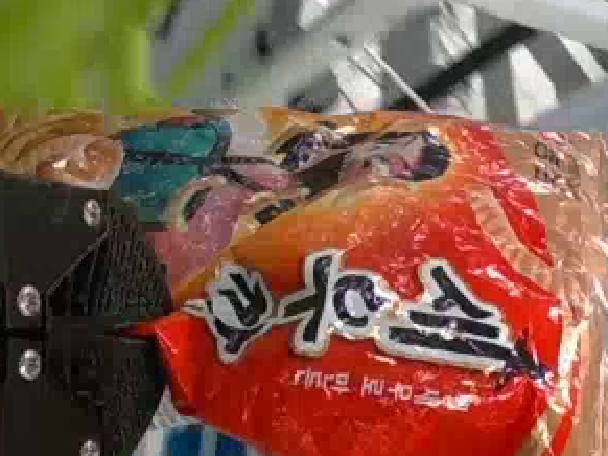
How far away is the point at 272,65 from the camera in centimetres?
40.3

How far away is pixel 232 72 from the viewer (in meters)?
2.326

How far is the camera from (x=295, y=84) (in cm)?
40.2

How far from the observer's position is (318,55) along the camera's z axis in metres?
0.389
